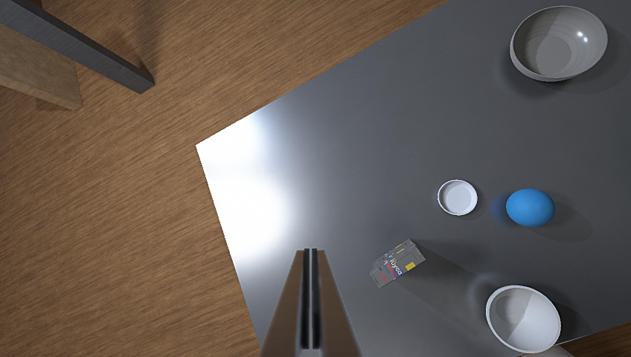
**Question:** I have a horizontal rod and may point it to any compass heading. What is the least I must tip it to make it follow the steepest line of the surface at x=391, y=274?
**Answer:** Around 0 degrees

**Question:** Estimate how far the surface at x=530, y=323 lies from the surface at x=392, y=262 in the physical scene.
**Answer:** Around 0.234 m

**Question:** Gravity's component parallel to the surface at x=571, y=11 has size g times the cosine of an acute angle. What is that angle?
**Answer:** Around 9 degrees

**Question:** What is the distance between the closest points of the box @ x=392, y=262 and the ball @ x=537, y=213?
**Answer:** Around 0.143 m

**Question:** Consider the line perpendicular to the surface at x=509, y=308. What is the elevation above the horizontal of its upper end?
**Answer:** Around 90 degrees

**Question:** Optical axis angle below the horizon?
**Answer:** Around 72 degrees

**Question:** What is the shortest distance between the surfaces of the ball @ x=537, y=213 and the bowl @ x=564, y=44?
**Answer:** Around 0.173 m

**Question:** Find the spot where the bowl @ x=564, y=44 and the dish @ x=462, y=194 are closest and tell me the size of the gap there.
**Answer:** Around 0.192 m

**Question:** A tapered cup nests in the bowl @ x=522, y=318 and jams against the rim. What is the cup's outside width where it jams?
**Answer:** Around 0.080 m

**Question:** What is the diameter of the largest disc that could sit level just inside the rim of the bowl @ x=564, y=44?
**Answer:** Around 0.118 m

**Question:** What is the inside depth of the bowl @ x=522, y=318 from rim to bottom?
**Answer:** Around 0.039 m

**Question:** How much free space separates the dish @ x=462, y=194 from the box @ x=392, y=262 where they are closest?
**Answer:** Around 0.074 m

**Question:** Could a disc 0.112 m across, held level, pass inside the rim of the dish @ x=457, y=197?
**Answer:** No

